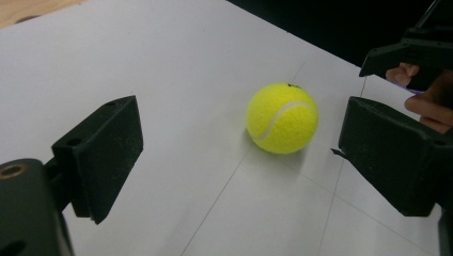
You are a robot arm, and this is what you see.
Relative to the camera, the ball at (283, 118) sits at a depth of 19.0 cm.
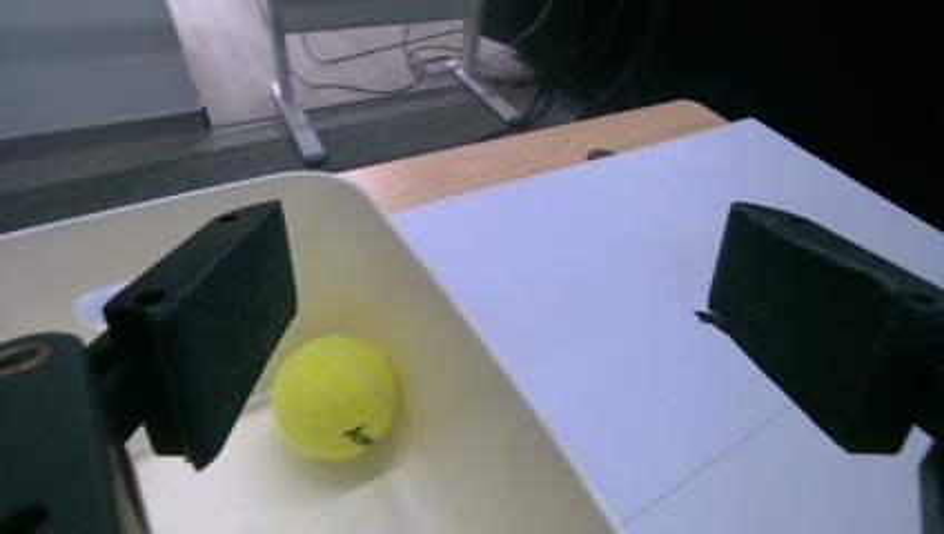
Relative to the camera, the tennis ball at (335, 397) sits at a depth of 24.3 cm.
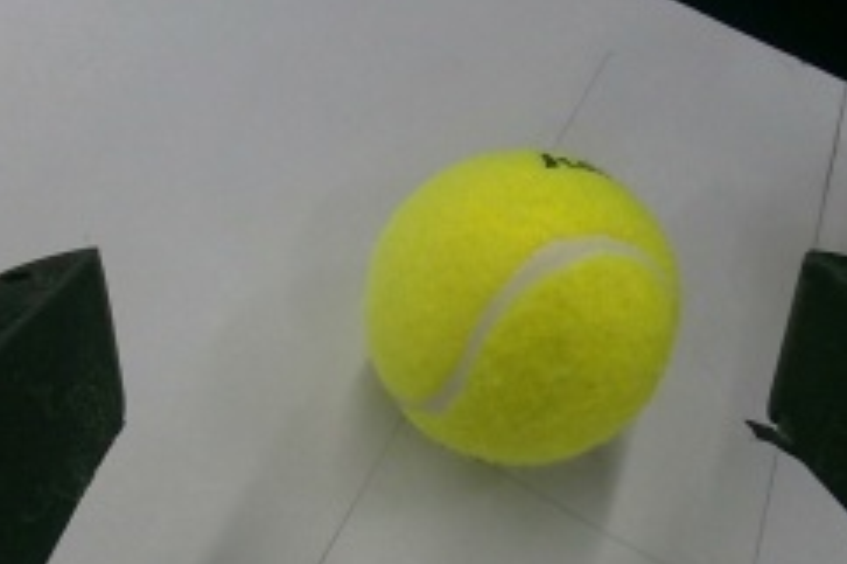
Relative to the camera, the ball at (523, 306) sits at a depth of 13.4 cm.
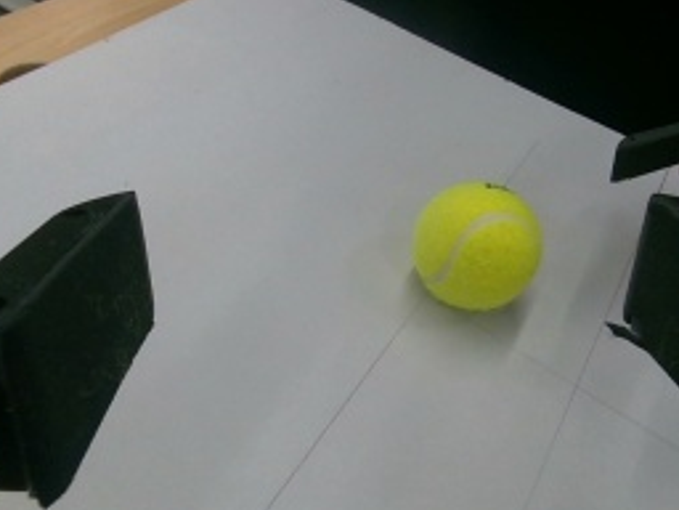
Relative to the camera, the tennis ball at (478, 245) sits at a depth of 27.4 cm.
